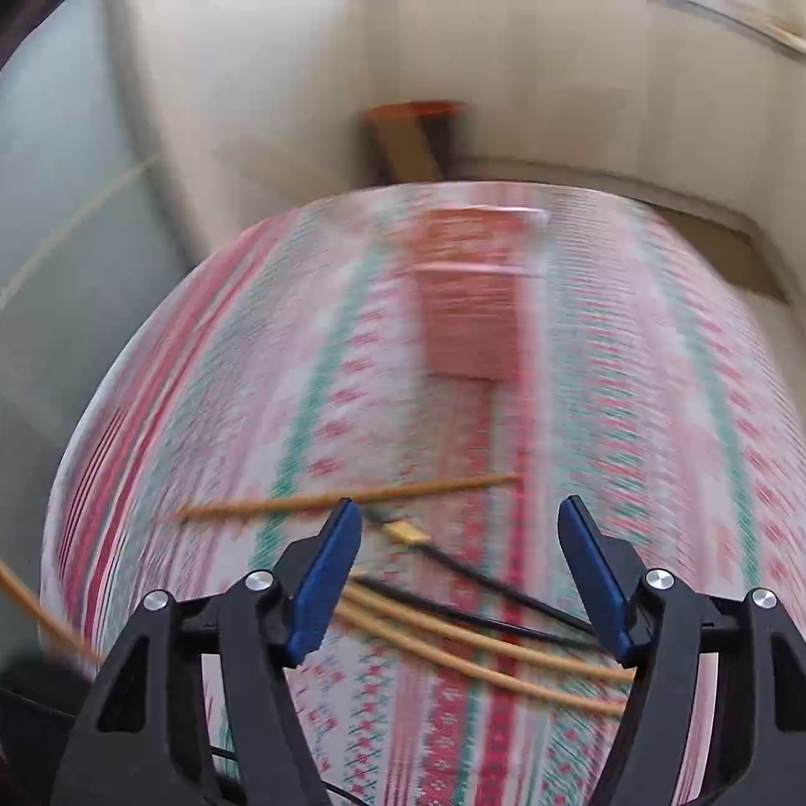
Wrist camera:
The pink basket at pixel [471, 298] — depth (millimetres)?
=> 216 millimetres
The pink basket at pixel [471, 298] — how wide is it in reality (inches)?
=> 2.4 inches
